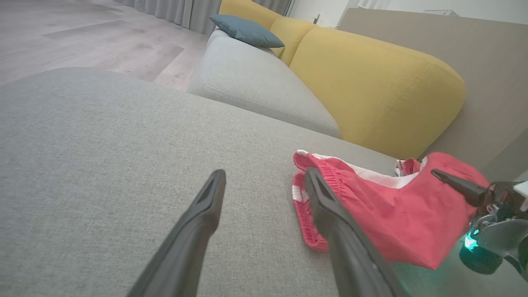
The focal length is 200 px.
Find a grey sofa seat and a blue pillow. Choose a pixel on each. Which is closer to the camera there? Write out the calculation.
Grey sofa seat: at (255, 82), depth ≈ 70.0 cm
Blue pillow: at (247, 30), depth ≈ 153.3 cm
Compare the depths: 70.0 < 153.3
Answer: grey sofa seat
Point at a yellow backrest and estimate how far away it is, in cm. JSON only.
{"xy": [371, 82], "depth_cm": 74.4}
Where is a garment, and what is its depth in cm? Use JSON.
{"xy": [392, 214], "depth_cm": 23.5}
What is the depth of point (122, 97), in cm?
30.8
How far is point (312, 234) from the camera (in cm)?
21.3
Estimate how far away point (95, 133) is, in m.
0.23
